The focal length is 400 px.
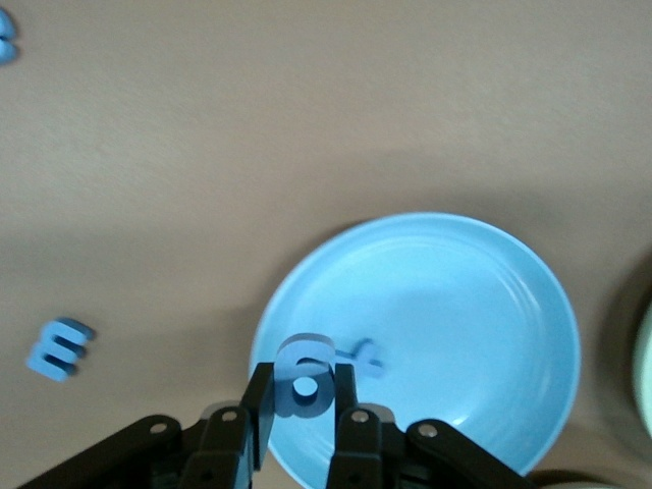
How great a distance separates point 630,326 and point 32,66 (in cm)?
40.1

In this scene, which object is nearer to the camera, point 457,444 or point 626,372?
point 457,444

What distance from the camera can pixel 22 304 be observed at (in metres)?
0.24

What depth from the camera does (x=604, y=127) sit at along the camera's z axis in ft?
0.79

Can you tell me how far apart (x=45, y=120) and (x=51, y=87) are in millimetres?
19

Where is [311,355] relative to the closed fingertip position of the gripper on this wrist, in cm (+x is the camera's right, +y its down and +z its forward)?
(0.4, -2.3, -1.8)

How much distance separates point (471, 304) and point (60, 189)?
258mm

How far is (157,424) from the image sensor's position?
4.32 inches

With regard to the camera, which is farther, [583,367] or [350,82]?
[583,367]

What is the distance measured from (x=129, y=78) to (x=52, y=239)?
0.11 meters

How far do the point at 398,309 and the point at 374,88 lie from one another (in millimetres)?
134

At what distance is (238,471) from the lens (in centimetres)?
8.9

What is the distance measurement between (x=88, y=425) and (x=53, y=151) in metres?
0.17

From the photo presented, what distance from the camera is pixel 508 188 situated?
243 millimetres

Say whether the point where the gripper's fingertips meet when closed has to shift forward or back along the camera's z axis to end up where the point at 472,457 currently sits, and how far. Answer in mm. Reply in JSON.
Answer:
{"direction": "back", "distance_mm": 66}

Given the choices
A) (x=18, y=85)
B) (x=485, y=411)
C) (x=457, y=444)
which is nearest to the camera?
(x=457, y=444)

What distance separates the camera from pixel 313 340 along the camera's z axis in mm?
146

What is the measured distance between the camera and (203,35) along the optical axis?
8.57 inches

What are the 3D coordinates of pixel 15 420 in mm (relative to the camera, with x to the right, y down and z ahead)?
(-203, 111, 254)

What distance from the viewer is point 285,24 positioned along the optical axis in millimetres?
219

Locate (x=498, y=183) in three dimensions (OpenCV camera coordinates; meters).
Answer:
(0.104, -0.040, 0.242)

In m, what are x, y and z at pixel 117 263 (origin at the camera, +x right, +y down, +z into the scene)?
(-0.129, 0.009, 0.238)

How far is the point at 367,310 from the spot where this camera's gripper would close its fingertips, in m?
0.09

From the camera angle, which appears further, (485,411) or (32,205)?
(485,411)

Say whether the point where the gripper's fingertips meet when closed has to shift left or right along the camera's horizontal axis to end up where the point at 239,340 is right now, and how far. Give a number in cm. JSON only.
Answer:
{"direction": "left", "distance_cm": 4.7}

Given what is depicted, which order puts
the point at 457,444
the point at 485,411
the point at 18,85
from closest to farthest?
the point at 457,444
the point at 18,85
the point at 485,411

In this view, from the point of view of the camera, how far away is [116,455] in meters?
0.10
